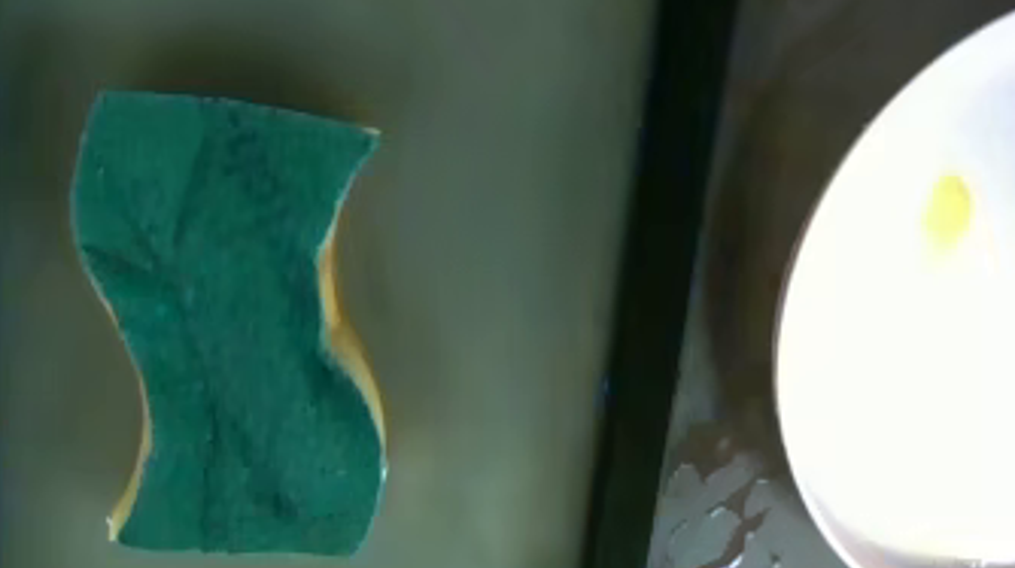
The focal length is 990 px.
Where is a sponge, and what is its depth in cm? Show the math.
Position in the image: (211, 177)
Edge pixels: (222, 101), (235, 550)
Span in pixels = √((235 - 222)² + (550 - 101)²) = 449 px
True span ≈ 11.3 cm
Distance = focal length × true span / span in pixels = 990 × 11.3 / 449 = 24.9 cm
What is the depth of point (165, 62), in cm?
25.7
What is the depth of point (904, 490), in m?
0.309
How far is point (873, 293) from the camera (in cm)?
29.1
